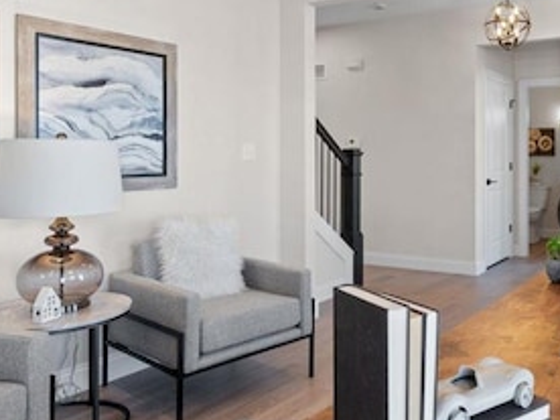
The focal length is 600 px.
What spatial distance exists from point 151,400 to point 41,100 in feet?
5.37

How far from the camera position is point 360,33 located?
6.67 m

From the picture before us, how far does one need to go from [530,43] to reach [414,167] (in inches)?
73.0

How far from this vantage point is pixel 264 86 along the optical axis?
459cm

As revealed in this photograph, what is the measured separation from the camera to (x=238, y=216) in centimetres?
445

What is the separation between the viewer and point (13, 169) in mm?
2809

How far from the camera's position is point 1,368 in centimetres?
244

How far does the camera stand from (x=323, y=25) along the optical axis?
6.81m

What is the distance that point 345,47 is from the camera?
6809mm

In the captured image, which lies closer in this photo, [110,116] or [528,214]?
[110,116]

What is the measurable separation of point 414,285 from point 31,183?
12.4 ft

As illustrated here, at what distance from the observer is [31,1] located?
10.9ft

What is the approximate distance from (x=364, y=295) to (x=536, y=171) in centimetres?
782

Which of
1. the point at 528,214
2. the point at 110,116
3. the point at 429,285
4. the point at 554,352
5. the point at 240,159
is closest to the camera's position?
the point at 554,352

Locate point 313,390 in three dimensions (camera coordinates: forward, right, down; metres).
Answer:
(3.32, 0.21, 0.96)

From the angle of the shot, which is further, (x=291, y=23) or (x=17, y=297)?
(x=291, y=23)

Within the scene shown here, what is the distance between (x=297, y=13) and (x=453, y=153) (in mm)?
2391

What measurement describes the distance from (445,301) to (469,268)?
3.66 ft

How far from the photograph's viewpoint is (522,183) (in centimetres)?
682

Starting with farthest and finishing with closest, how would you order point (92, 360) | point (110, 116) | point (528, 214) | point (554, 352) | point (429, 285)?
point (528, 214)
point (429, 285)
point (110, 116)
point (92, 360)
point (554, 352)

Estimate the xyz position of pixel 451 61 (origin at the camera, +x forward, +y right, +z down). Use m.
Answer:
(5.92, 1.79, -1.55)

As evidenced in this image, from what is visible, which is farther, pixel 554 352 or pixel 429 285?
pixel 429 285

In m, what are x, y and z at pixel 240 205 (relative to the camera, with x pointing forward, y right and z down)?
(4.45, -0.24, -0.04)
